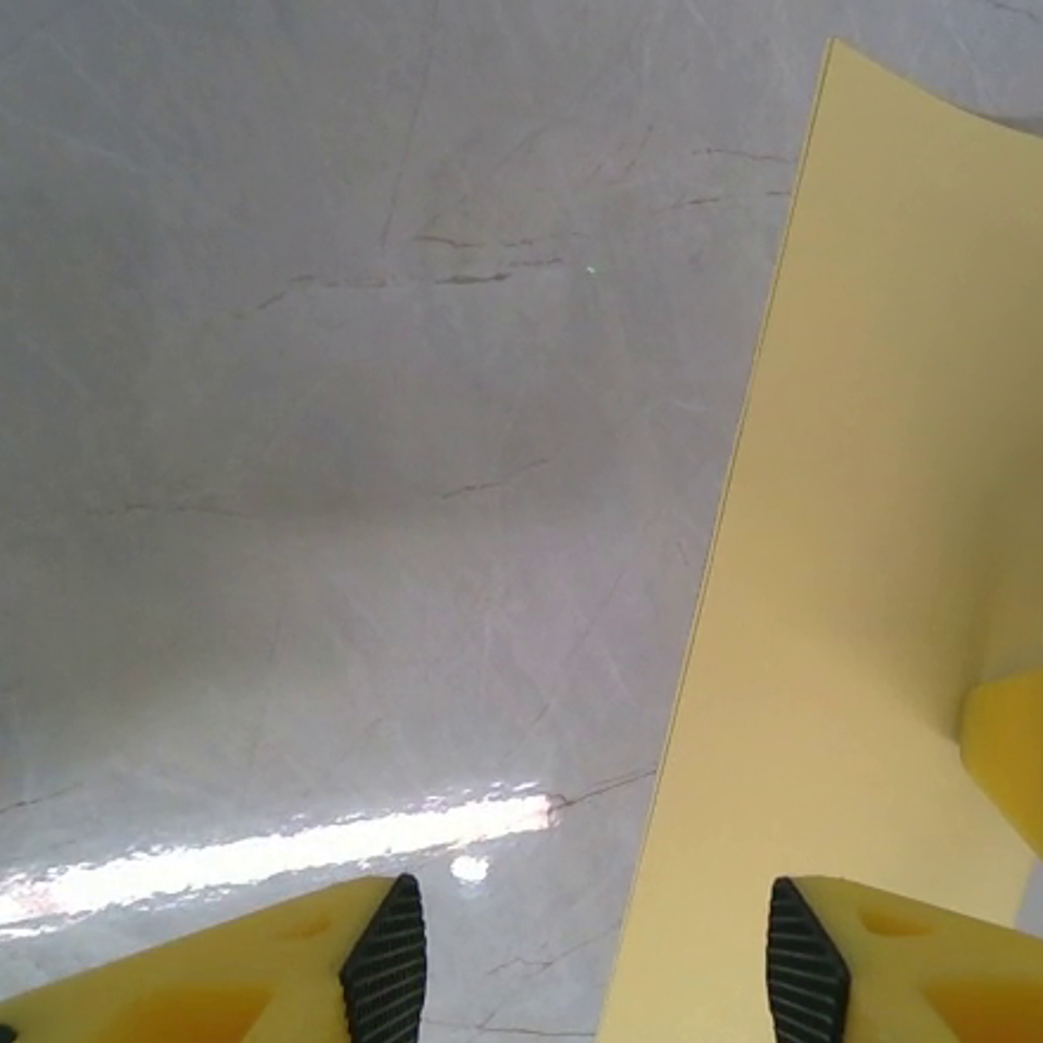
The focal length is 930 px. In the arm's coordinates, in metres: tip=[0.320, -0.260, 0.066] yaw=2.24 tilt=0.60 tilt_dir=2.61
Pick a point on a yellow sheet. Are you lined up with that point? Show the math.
Yellow sheet: at (992, 290)
Where the gripper would land if it went straight down: (411, 754)
Error right in the image ≈ 0.114 m
Error up in the image ≈ 0.065 m
Image right, in the arm's axes = (cos(yaw), sin(yaw)) = (cos(2.24), sin(2.24)) = (-0.620, 0.784)
Image up, in the arm's axes = (-sin(yaw), cos(yaw)) = (-0.784, -0.620)
Move = error right * image right + error up * image up = 0.114 * (-0.620, 0.784) + 0.065 * (-0.784, -0.620) = (-0.122, 0.049) m
Goal = tip + move = (0.320, -0.260) + (-0.122, 0.049) = (0.198, -0.211) m
Distance to move = sqrt((-0.122)^2 + 0.049^2) = 0.131 m
Lined up (within 0.02 m)? 0.131 >= 0.02, so no
